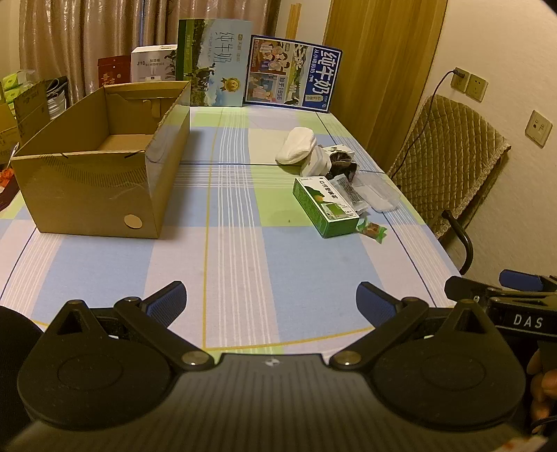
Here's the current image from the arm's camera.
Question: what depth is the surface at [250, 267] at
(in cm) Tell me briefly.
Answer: The camera is separated from the surface at [250, 267] by 31.2 cm.

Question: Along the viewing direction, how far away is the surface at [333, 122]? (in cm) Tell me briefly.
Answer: The camera sees the surface at [333, 122] at a depth of 74.8 cm.

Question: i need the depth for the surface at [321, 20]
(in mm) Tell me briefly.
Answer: From the lens, the surface at [321, 20] is about 712 mm away.

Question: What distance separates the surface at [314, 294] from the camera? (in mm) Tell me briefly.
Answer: Relative to the camera, the surface at [314, 294] sits at a depth of 295 mm.

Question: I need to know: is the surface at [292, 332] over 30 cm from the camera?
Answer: no

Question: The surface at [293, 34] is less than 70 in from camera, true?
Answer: yes

